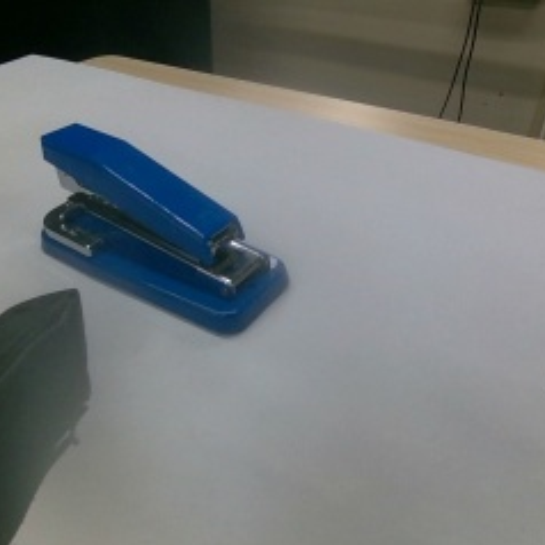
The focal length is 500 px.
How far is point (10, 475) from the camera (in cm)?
6.6
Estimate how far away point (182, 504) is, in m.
0.156
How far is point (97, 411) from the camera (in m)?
0.184
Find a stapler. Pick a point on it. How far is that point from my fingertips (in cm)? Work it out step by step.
Where the fingertips would meet: pixel (313, 303), depth ≈ 11.2 cm
Stapler: pixel (138, 230), depth ≈ 23.5 cm
Ahead = object depth - fingertip depth = 23.5 - 11.2 = 12.3 cm
Right of the fingertips ≈ -7.3 cm
Down from the fingertips ≈ -2.7 cm
Distance = √(ahead² + right² + down²) = √(12.3² + (-7.3)² + (-2.7)²) = 14.6 cm
